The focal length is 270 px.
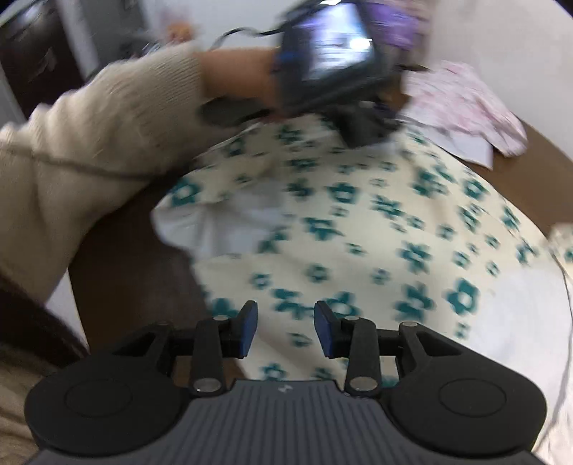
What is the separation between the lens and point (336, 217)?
8.99 inches

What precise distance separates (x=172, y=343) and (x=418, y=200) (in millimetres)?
241

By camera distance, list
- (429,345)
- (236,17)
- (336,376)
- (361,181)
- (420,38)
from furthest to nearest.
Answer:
(236,17) > (420,38) > (361,181) > (336,376) > (429,345)

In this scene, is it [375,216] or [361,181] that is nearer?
[375,216]

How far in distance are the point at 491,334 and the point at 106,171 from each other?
36.0 cm

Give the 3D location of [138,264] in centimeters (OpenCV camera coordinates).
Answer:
(-13.2, 2.0, 21.4)

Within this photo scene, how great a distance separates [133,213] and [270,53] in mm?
205

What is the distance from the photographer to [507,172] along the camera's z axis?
268mm

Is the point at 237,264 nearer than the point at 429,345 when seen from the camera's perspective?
No

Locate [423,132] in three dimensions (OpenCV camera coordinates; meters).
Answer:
(0.183, -0.148, 0.304)

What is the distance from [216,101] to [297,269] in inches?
6.28

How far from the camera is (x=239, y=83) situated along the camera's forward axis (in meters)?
0.191

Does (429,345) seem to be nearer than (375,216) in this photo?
Yes

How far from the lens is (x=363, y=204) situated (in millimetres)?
236

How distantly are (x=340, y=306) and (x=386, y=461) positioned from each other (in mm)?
153

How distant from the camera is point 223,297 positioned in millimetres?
193

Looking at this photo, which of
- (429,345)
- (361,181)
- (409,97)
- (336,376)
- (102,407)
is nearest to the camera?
(102,407)

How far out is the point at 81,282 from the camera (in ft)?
0.672

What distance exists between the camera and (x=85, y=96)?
6.13 inches

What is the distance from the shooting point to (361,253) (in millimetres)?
207

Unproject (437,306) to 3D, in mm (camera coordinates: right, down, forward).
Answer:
(115, 49, 177)

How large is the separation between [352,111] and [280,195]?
0.102m

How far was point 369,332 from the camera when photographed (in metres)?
0.084
